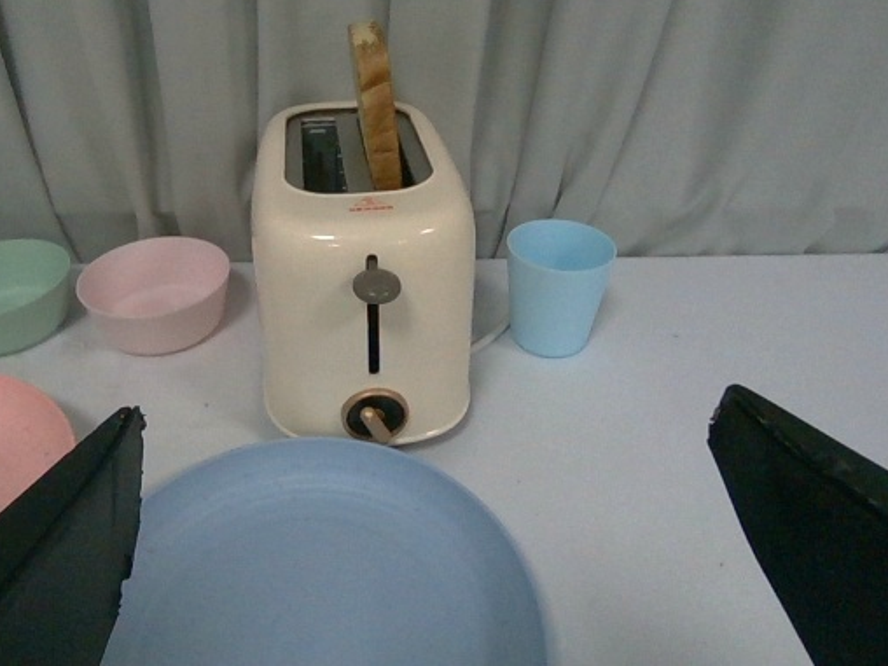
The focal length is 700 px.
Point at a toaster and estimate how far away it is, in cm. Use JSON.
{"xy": [364, 271], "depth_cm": 35.5}
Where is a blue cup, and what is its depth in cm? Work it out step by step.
Location: (542, 306)
Endpoints: (561, 221), (561, 355)
Span in the image = 355 - 221 = 134 px
Actual span: about 10.1 cm
Distance = focal length * actual span / span in the image = 700 * 10.1 / 134 = 52.8 cm
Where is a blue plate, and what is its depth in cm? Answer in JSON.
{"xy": [294, 551], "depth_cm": 36.9}
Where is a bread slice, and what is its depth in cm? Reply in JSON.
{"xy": [367, 41], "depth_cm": 40.6}
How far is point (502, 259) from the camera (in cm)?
63.6
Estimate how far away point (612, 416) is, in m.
0.46
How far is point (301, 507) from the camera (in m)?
0.39
